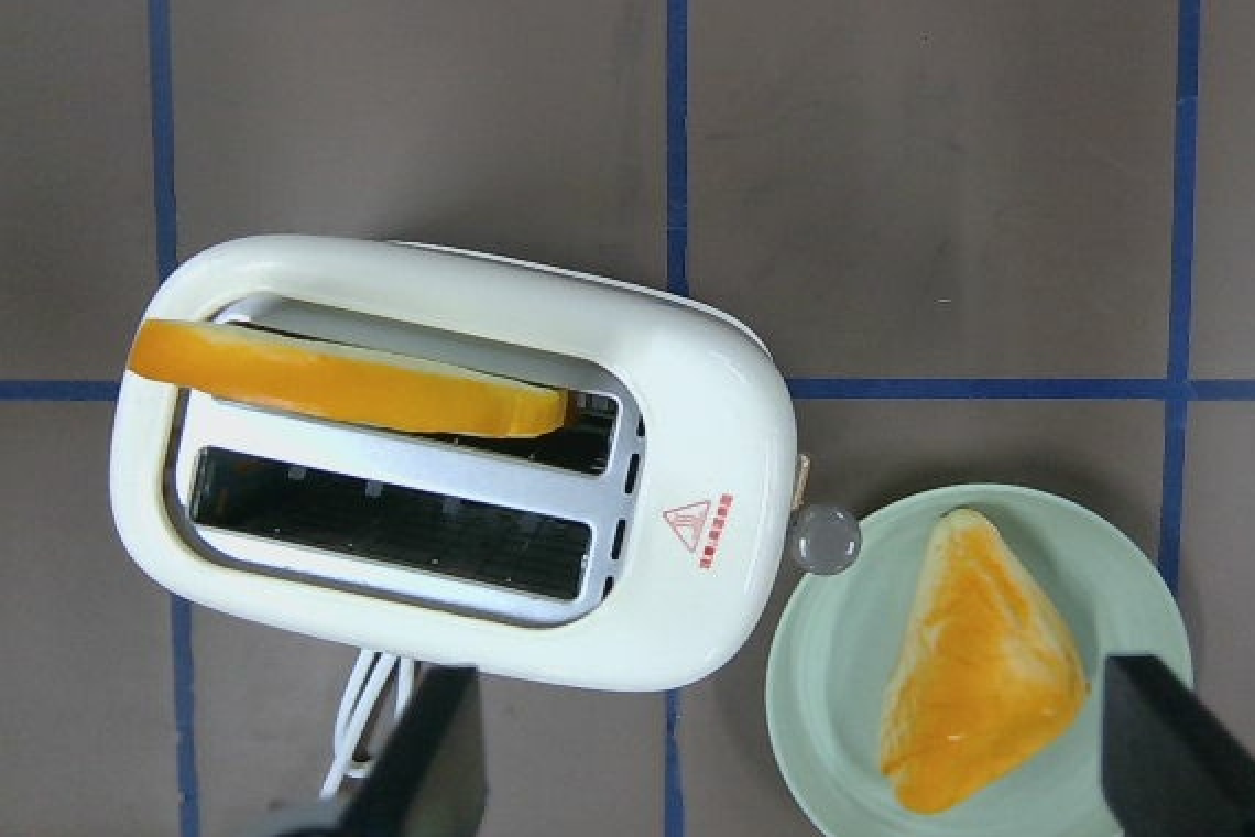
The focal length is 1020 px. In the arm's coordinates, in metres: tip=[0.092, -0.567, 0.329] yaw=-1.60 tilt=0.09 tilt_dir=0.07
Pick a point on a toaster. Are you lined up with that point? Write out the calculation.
Toaster: at (595, 553)
Spot straight below the gripper: (753, 481)
Offset right in the picture ≈ -0.051 m
Offset up in the picture ≈ -0.023 m
Picture right, in the arm's axes = (cos(yaw), sin(yaw)) = (cos(-1.60), sin(-1.60)) = (-0.029, -1.000)
Picture up, in the arm's axes = (-sin(yaw), cos(yaw)) = (1.000, -0.029)
Move = offset right × picture right + offset up × picture up = -0.051 × (-0.029, -1.000) + (-0.023) × (1.000, -0.029) = (-0.022, 0.052) m
New position = tip + move = (0.092, -0.567) + (-0.022, 0.052) = (0.070, -0.515) m
Length of the move = √((-0.022)² + 0.052²) = 0.056 m
Lined up (within 0.02 m)? 0.056 ≥ 0.02, so no
